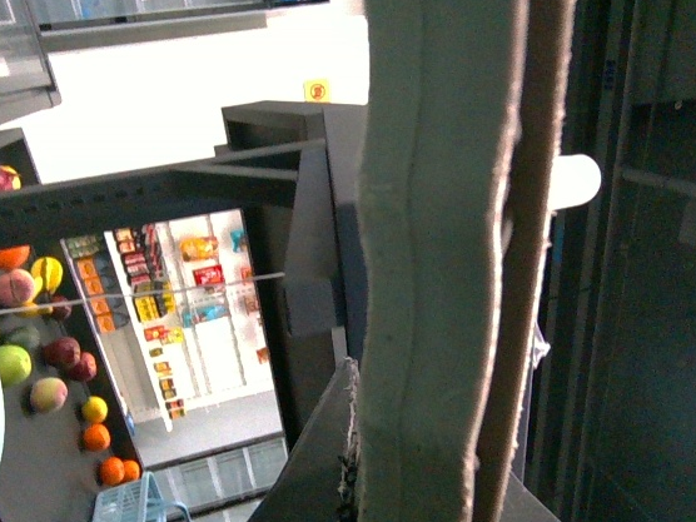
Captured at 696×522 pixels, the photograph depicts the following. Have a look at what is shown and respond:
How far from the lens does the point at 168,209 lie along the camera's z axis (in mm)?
624

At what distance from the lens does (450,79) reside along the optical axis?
0.152 feet

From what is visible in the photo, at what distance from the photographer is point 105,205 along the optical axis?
587 millimetres

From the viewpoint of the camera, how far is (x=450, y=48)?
0.045m

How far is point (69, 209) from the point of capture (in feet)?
1.894

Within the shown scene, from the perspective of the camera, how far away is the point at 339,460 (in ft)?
0.236

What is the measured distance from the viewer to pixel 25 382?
1107 millimetres

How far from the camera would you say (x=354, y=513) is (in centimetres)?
6.4
